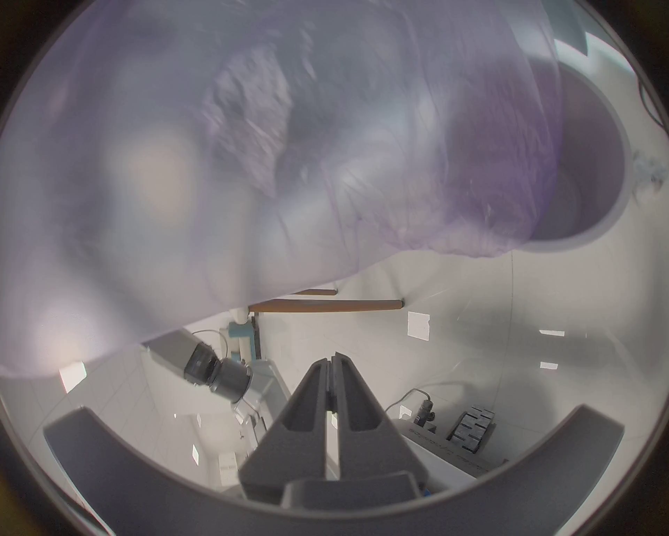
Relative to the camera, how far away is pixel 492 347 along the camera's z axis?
29.1 centimetres
